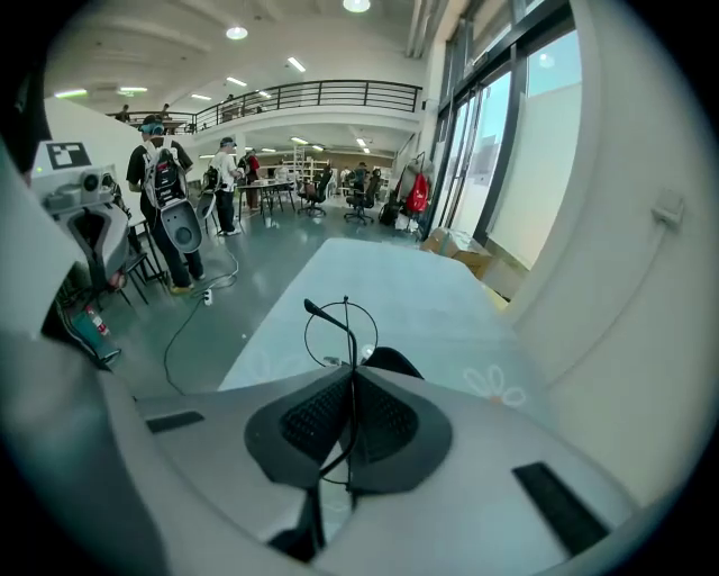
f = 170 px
Roughly how much farther back than the spot at 235,250 is the spot at 412,151?
About 99 cm

Roughly how much farther back than the spot at 321,258 is the spot at 409,178?
About 205 cm

Roughly how much farther back than the spot at 427,201 is the spot at 280,205?
About 118 cm

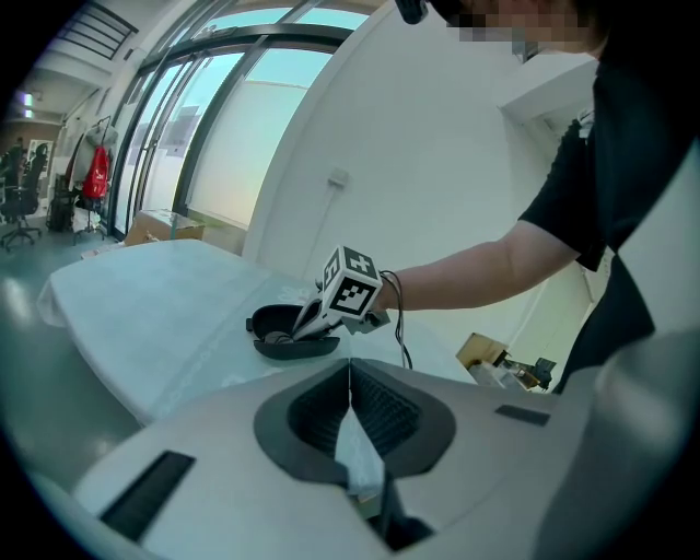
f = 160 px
Roughly how much farther back than the case near 275,325 is the spot at 386,163?
About 44 cm

Roughly how much farther back than the spot at 444,179 is the spot at 461,361?
About 41 cm

